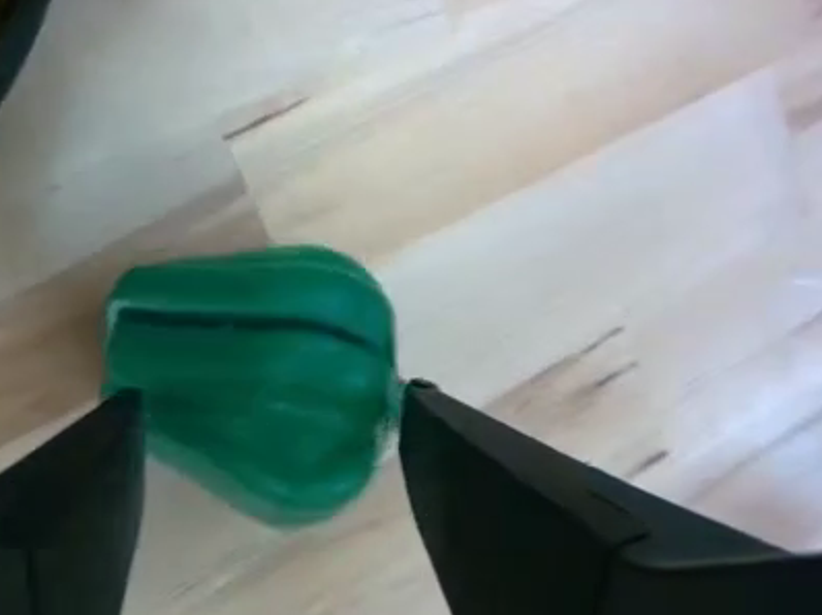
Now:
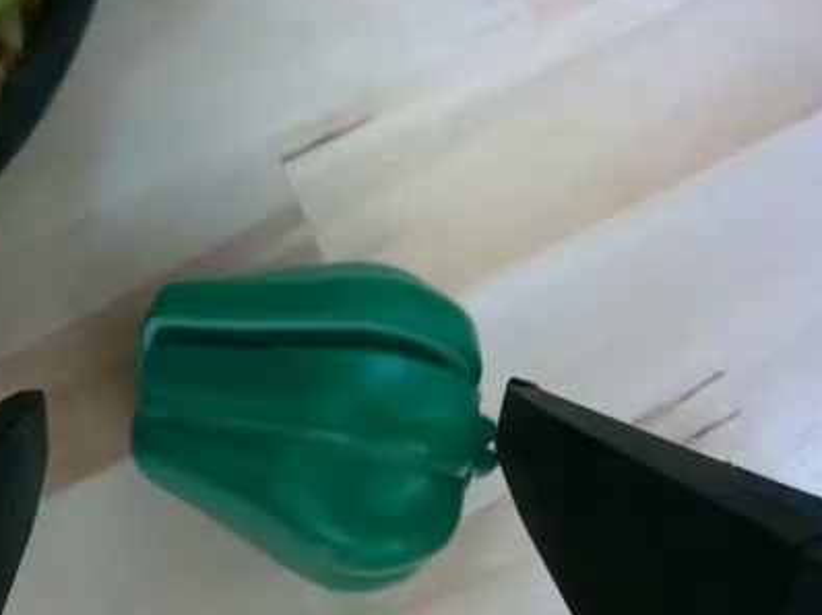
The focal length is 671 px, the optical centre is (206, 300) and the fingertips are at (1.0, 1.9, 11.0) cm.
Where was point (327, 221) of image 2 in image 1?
[267, 193]
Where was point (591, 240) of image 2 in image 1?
[502, 210]
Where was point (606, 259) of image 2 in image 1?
[516, 226]
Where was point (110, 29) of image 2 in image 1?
[70, 18]
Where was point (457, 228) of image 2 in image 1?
[383, 199]
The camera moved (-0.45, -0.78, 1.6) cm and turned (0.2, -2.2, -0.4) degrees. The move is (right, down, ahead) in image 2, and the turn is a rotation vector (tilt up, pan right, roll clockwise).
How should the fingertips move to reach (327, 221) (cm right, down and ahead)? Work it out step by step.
Same point in image 1: (267, 193)
Lens distortion: small
Without the rotation = (267, 193) rotated by (-0.2, 2.2, 0.4) degrees = (294, 195)
Disparity in x = 294 - 327 = -33 px
Pixels from centre = 294 - 206 = 88 px
Depth = (focal length * move right - pixels from centre * move ahead) / disparity = (671 * (-0.45) - 88 * 1.6) / (-33) = (-301.95 - 140.8) / (-33) = -442.75 / (-33) = 13.4 cm
Right of the camera = (x - centre x) * depth / focal length = (327 - 206) * 13.4 / 671 = 2.4 cm
Down from the camera = (y - centre y) * depth / focal length = (221 - 300) * 13.4 / 671 = -1.6 cm
From the fingertips = (right, down, depth) - fingertips = (2.4, -1.6, 13.4) - (1.0, 1.9, 11.0) = (1.4, -3.5, 2.4) cm
Would the fingertips close on that exact spot? no
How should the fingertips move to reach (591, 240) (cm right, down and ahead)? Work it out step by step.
Same point in image 1: (502, 210)
Lens distortion: small
Without the rotation = (502, 210) rotated by (-0.2, 2.2, 0.4) degrees = (534, 213)
Disparity in x = 534 - 591 = -57 px
Pixels from centre = 534 - 206 = 328 px
Depth = (focal length * move right - pixels from centre * move ahead) / disparity = (671 * (-0.45) - 328 * 1.6) / (-57) = (-301.95 - 524.8) / (-57) = -826.75 / (-57) = 14.5 cm
Right of the camera = (x - centre x) * depth / focal length = (591 - 206) * 14.5 / 671 = 8.3 cm
Down from the camera = (y - centre y) * depth / focal length = (240 - 300) * 14.5 / 671 = -1.3 cm
From the fingertips = (right, down, depth) - fingertips = (8.3, -1.3, 14.5) - (1.0, 1.9, 11.0) = (7.3, -3.2, 3.5) cm
Would the fingertips close on that exact spot? no
